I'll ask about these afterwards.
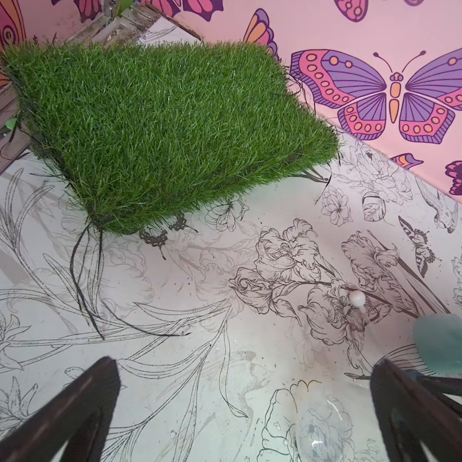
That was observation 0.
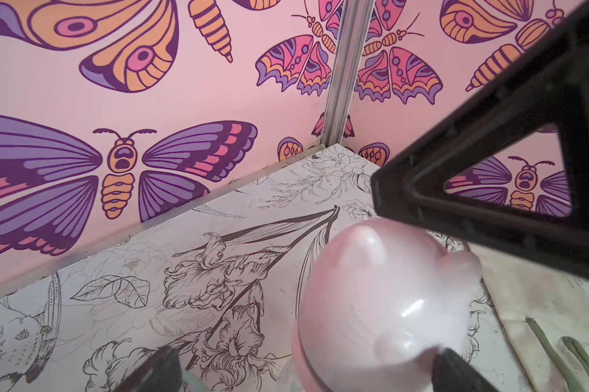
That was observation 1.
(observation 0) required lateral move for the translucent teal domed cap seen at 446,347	right
